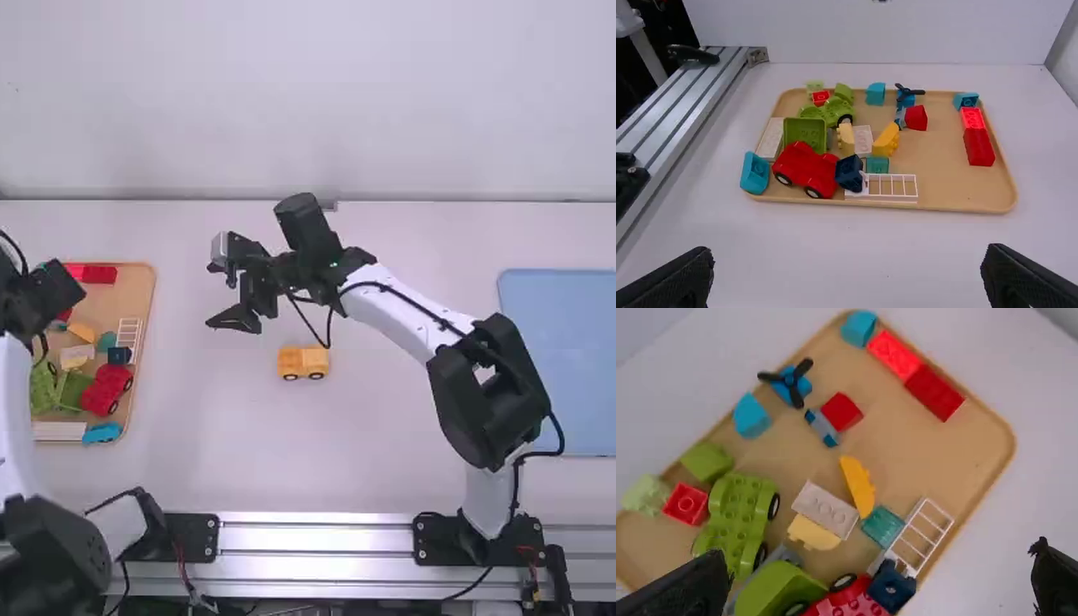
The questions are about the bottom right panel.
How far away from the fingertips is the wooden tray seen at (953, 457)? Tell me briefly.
Measured at the fingertips, my distance to the wooden tray seen at (953, 457) is 27.9 centimeters.
